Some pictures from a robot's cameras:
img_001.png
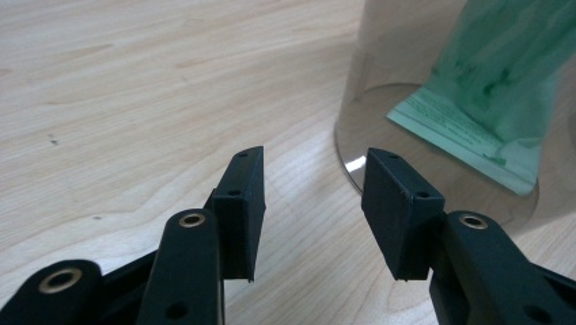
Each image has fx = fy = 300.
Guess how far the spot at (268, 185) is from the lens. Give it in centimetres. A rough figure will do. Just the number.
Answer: 18
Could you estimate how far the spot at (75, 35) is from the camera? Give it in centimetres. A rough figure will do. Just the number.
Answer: 25
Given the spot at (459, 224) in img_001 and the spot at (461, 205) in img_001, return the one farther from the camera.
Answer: spot at (461, 205) in img_001
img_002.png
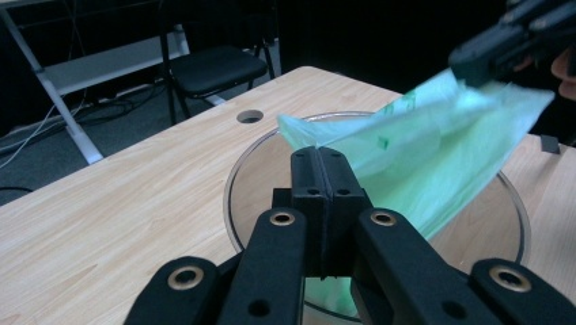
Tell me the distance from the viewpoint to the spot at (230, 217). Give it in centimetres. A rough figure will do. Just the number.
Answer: 16
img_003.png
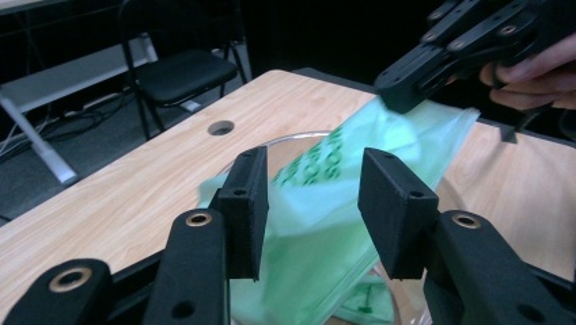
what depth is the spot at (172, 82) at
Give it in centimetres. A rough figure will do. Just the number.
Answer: 111
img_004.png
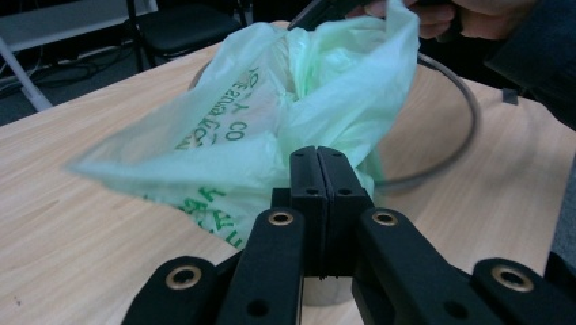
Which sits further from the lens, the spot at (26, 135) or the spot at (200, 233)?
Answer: spot at (26, 135)
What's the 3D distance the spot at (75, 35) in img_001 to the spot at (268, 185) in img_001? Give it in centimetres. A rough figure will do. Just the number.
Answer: 22
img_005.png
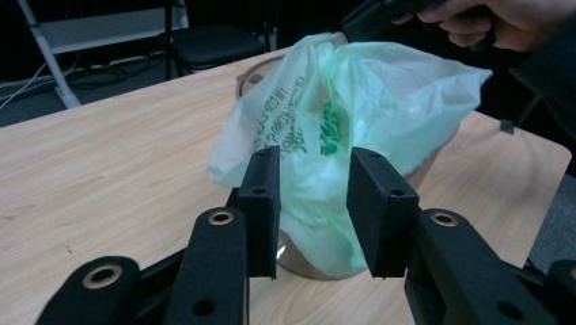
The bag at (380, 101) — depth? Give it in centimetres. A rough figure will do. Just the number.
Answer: 20
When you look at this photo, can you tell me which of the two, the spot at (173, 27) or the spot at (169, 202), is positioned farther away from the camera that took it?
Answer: spot at (173, 27)
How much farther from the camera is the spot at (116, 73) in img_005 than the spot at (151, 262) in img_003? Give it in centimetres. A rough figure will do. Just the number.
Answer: 184
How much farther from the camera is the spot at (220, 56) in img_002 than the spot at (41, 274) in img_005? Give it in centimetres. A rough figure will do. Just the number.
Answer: 102
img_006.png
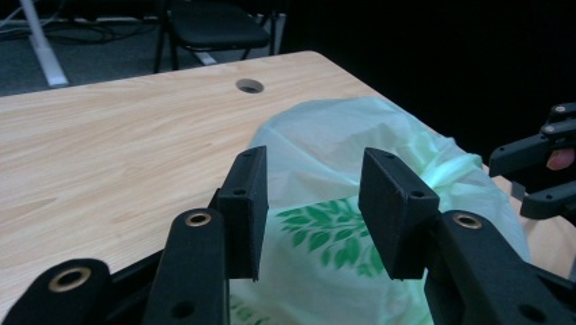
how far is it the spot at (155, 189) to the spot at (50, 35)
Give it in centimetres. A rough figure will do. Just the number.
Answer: 185
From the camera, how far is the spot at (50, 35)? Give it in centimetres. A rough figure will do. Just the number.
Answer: 159
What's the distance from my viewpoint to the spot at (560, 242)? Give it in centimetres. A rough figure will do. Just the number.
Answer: 41
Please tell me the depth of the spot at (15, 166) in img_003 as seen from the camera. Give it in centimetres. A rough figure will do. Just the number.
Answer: 154
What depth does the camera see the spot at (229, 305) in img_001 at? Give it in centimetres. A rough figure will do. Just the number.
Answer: 14
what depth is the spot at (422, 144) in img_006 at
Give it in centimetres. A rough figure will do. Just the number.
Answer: 19
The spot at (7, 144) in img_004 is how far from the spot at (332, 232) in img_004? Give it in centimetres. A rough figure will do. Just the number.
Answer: 48
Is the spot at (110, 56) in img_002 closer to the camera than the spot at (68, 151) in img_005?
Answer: No.
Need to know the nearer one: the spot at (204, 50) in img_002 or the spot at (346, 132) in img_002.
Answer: spot at (346, 132) in img_002
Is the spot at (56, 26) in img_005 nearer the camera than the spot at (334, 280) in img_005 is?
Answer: No.
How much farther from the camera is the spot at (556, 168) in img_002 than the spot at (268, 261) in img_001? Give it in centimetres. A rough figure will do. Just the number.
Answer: 25
